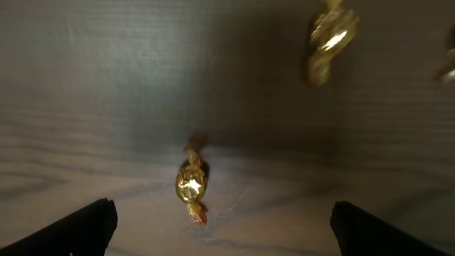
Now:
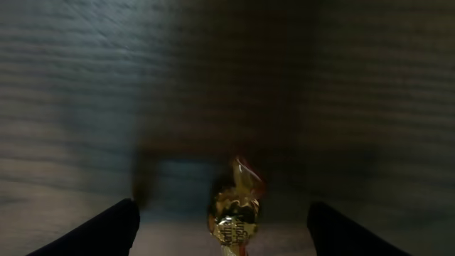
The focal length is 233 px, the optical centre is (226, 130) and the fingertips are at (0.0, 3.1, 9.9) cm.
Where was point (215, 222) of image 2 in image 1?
[179, 186]
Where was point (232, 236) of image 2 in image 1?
[189, 195]
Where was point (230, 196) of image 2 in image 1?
[187, 171]
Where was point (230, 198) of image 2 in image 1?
[186, 172]
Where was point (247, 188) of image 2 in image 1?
[195, 164]
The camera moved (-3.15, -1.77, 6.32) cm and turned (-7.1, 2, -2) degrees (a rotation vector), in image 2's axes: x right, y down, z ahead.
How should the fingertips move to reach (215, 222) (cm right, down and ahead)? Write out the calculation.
Match in image 1: (179, 186)
Lens distortion: small
Without the rotation = (179, 186) rotated by (7.1, -2, 2) degrees = (170, 155)
Shift in y = 155 - 222 = -67 px
Pixels from centre = 155 - 130 = 25 px
Depth = (focal length × move down - pixels from centre × move ahead) / shift = (233 × (-1.77) - 25 × 6.32) / (-67) = (-412.41 - 158) / (-67) = -570.41 / (-67) = 8.5 cm
Right of the camera = (x - centre x) × depth / focal length = (215 - 226) × 8.5 / 233 = -0.4 cm
Down from the camera = (y - centre y) × depth / focal length = (222 - 130) × 8.5 / 233 = 3.4 cm
Offset = (right, down, depth) - fingertips = (-0.4, 3.4, 8.5) - (0.0, 3.1, 9.9) = (-0.4, 0.3, -1.4) cm
Would the fingertips close on that exact spot? yes
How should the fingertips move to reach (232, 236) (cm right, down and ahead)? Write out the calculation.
Match in image 1: (189, 195)
Lens distortion: small
Without the rotation = (189, 195) rotated by (7.1, -2, 2) degrees = (180, 164)
Shift in y = 164 - 236 = -72 px
Pixels from centre = 164 - 130 = 34 px
Depth = (focal length × move down - pixels from centre × move ahead) / shift = (233 × (-1.77) - 34 × 6.32) / (-72) = (-412.41 - 214.88) / (-72) = -627.29 / (-72) = 8.7 cm
Right of the camera = (x - centre x) × depth / focal length = (232 - 226) × 8.7 / 233 = 0.2 cm
Down from the camera = (y - centre y) × depth / focal length = (236 - 130) × 8.7 / 233 = 4.0 cm
Offset = (right, down, depth) - fingertips = (0.2, 4.0, 8.7) - (0.0, 3.1, 9.9) = (0.2, 0.9, -1.2) cm
Would the fingertips close on that exact spot? yes
